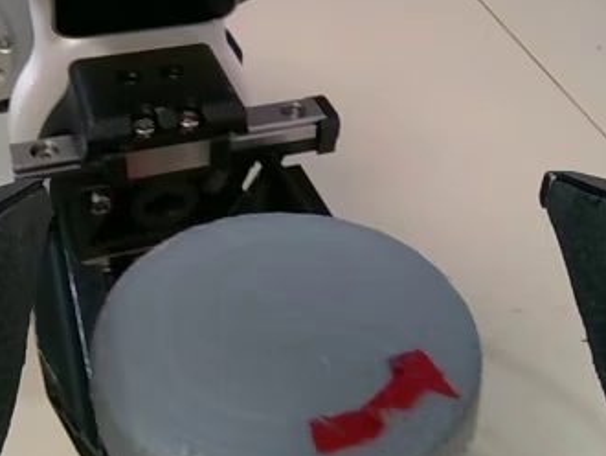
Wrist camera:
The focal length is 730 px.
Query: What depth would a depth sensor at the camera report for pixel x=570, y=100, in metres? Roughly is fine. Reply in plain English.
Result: Approximately 0.49 meters.
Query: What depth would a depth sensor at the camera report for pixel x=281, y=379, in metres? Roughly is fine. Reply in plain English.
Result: Approximately 0.08 meters.
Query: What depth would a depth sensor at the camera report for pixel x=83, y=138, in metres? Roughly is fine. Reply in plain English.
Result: Approximately 0.14 meters.
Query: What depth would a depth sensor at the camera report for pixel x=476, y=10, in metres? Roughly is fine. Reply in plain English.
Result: Approximately 0.59 meters.
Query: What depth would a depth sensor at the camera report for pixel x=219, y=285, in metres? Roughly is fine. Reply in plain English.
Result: Approximately 0.10 meters.
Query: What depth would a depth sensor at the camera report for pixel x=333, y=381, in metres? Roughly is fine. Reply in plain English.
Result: Approximately 0.08 meters.
